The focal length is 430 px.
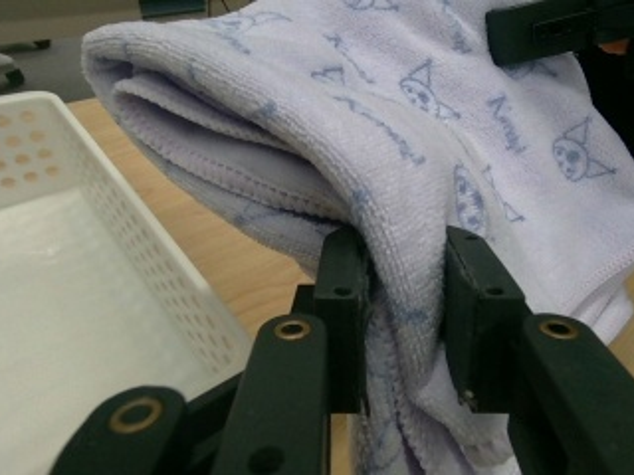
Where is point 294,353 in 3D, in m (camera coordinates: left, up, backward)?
(0.003, -0.017, -0.064)

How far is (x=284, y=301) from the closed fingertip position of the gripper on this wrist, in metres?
0.208

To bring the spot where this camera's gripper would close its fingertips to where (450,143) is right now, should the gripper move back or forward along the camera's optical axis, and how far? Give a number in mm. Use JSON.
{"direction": "forward", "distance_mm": 18}

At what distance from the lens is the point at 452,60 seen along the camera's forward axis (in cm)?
17.5

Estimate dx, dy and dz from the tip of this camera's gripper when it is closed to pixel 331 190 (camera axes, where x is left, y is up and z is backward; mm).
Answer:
(17, 18, 13)

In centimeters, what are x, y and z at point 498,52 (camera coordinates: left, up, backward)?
(-7.9, 8.0, -17.9)

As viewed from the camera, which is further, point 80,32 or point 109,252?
point 80,32

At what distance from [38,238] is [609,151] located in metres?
0.375

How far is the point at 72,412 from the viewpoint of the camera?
249mm

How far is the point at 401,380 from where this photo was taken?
92 millimetres

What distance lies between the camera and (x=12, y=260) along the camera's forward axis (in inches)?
12.75

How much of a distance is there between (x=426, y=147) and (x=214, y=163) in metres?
0.054

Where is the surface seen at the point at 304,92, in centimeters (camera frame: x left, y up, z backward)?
(0.3, 3.3, -9.7)

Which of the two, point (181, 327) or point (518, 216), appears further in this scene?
point (181, 327)

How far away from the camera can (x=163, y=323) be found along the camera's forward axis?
29.1 cm

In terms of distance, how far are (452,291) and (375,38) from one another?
123 mm

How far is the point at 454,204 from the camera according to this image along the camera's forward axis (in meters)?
0.109

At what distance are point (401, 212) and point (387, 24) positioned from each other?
11.9cm

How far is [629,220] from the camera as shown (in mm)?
172

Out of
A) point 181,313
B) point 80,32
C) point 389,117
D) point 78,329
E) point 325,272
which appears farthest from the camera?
point 80,32

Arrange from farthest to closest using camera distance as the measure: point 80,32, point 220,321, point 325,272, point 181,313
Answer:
point 80,32 → point 181,313 → point 220,321 → point 325,272

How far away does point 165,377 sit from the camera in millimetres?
265

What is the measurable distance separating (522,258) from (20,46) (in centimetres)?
228.2

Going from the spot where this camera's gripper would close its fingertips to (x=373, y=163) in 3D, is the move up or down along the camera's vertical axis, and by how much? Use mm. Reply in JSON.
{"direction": "up", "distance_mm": 24}

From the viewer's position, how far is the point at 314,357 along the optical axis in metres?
0.063

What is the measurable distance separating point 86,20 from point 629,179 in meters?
1.535

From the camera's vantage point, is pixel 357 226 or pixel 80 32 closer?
pixel 357 226
